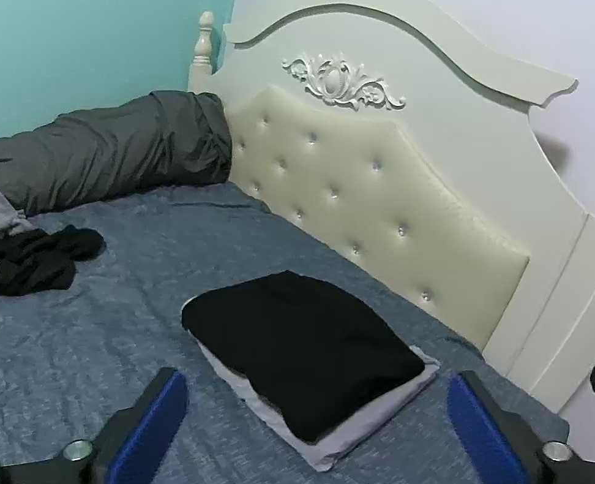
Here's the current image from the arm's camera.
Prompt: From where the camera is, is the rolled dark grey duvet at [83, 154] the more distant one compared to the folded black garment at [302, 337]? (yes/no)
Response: Yes.

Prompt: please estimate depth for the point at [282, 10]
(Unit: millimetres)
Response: 865 millimetres.

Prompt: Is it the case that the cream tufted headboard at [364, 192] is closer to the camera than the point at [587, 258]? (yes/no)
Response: No.

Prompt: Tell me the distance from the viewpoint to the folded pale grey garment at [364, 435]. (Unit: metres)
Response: 0.451 metres.

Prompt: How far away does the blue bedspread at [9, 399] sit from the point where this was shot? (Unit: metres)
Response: 0.412 metres.

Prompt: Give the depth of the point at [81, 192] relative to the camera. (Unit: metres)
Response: 0.932 metres.

